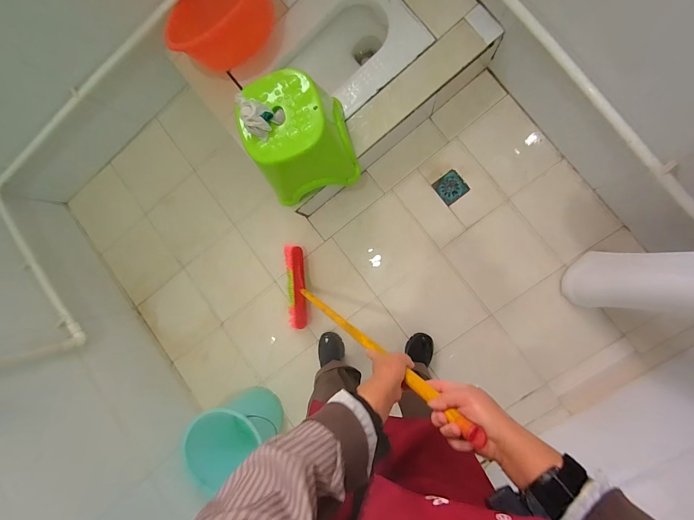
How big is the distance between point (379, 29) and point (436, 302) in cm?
104.1

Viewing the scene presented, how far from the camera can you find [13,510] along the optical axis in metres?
0.758

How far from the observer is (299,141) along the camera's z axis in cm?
76.3

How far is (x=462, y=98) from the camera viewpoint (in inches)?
43.24

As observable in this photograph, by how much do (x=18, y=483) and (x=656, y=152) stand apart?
74.15 inches

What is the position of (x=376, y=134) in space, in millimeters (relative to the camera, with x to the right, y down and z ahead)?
(100, -431, 1013)

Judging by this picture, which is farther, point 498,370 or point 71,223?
point 71,223

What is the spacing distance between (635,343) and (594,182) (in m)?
0.577

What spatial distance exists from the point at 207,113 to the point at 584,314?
158.7 centimetres

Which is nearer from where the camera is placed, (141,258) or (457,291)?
(457,291)

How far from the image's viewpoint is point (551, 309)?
108.1cm

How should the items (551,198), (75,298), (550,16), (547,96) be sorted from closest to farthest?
(550,16) → (547,96) → (551,198) → (75,298)

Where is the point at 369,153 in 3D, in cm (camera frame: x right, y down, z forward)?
(8.8, -41.5, 115.1)

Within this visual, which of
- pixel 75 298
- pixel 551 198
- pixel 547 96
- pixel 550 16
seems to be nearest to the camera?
pixel 550 16

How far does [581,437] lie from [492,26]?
140.3 cm

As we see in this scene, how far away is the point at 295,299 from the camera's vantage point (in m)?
1.120

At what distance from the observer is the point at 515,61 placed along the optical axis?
97.1cm

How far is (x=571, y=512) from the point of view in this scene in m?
0.279

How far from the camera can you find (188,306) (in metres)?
1.313

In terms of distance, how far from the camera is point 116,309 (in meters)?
1.418

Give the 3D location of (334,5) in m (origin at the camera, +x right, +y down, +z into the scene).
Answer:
(-0.043, -0.895, 1.041)

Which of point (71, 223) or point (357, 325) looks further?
point (71, 223)

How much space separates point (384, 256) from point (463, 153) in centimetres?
48.9
